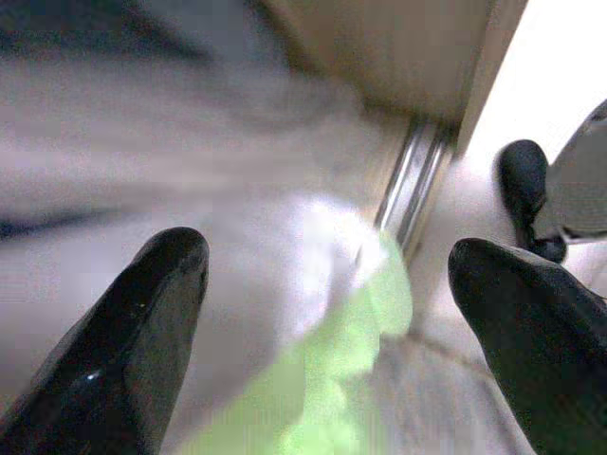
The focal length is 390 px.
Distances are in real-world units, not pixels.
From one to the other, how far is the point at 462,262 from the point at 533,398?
0.035m

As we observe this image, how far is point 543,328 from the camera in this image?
6.7cm

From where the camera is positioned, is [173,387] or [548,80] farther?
[548,80]

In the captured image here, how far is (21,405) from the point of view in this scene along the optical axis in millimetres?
56

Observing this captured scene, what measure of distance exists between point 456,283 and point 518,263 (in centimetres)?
2.5

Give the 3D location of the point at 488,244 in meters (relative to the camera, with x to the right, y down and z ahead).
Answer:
(0.043, 0.004, 0.089)

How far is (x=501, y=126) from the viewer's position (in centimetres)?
59.4

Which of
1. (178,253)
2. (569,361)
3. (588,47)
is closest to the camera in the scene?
(569,361)

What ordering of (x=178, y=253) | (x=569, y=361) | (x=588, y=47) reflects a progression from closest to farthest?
(x=569, y=361) → (x=178, y=253) → (x=588, y=47)

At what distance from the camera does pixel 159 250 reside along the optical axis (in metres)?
0.082

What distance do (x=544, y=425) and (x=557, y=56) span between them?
65.3cm

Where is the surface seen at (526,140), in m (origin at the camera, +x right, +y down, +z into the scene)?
(0.334, -0.131, 0.579)

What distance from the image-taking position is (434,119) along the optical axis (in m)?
0.550

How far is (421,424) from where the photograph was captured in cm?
64.5

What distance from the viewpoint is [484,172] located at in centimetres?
60.8

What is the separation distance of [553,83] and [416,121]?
0.209m

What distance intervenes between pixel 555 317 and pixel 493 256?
22 millimetres

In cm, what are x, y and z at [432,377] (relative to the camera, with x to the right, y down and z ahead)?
(21.2, 25.1, 64.1)

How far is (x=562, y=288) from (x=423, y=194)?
534mm

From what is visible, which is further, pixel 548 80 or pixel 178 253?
pixel 548 80

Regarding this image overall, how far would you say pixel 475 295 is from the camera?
90 millimetres

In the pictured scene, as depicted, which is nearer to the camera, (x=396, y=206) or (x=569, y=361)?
(x=569, y=361)

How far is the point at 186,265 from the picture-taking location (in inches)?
3.22
